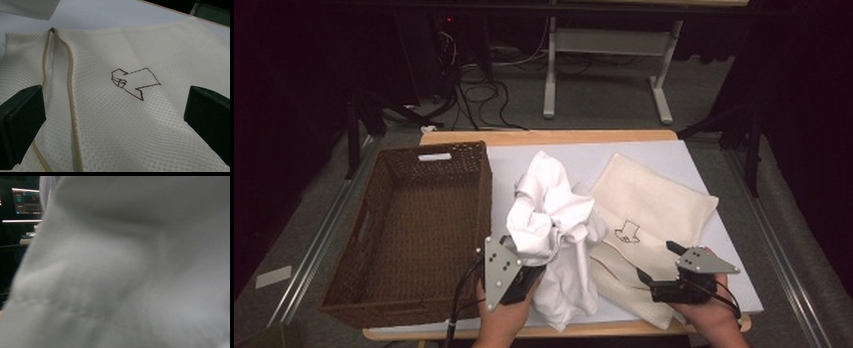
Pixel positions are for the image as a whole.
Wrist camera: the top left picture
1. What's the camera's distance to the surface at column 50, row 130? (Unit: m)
0.143 m
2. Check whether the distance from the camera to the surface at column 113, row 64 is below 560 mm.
yes
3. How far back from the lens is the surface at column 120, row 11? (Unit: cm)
37.0 cm
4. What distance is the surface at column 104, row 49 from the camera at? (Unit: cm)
24.7 cm
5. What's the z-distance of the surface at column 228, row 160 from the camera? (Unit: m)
0.075 m
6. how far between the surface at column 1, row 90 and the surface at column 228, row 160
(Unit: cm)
19.8 cm
